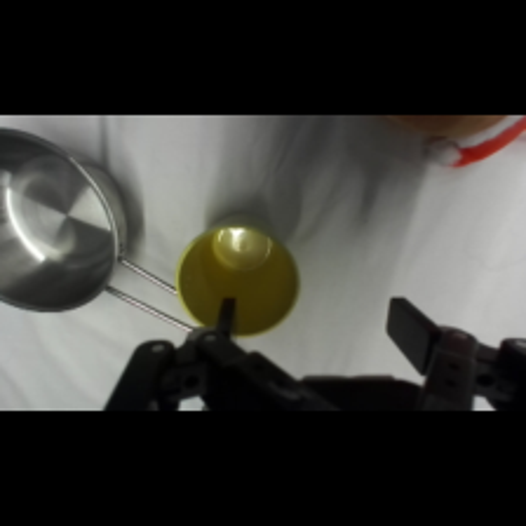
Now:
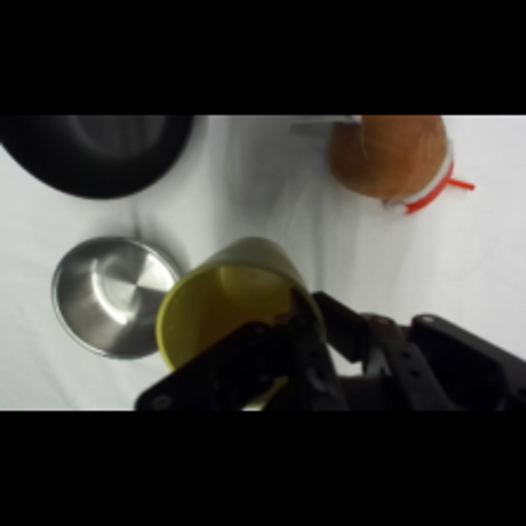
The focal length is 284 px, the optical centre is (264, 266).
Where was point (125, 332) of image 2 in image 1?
[47, 274]
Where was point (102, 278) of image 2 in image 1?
[20, 198]
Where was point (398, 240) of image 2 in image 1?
[431, 206]
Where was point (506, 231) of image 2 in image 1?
out of view
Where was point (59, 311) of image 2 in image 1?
out of view
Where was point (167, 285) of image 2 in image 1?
[110, 221]
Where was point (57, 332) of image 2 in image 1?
out of view
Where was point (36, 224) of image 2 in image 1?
out of view
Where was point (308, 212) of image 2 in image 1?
[315, 145]
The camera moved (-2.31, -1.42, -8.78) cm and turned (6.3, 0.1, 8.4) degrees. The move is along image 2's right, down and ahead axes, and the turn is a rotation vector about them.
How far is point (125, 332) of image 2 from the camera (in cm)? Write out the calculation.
Same point in image 1: (47, 274)
Lens distortion: small
Corrected for the turn = (47, 274) rotated by (-6.3, -0.1, -8.4) degrees = (49, 338)
Disparity in x = 49 - 125 = -76 px
Pixels from centre = 49 - 264 = -215 px
Depth = (focal length * move right - pixels from centre * move ahead) / disparity = (284 * (-2.31) - (-215) * (-8.78)) / (-76) = (-656.04 - 1887.7) / (-76) = -2543.74 / (-76) = 33.5 cm
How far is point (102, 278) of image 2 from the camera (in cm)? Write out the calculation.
Same point in image 1: (20, 198)
Lens distortion: small
Corrected for the turn = (20, 198) rotated by (-6.3, -0.1, -8.4) degrees = (17, 266)
Disparity in x = 17 - 102 = -85 px
Pixels from centre = 17 - 264 = -247 px
Depth = (focal length * move right - pixels from centre * move ahead) / disparity = (284 * (-2.31) - (-247) * (-8.78)) / (-85) = (-656.04 - 2168.66) / (-85) = -2824.7 / (-85) = 33.2 cm
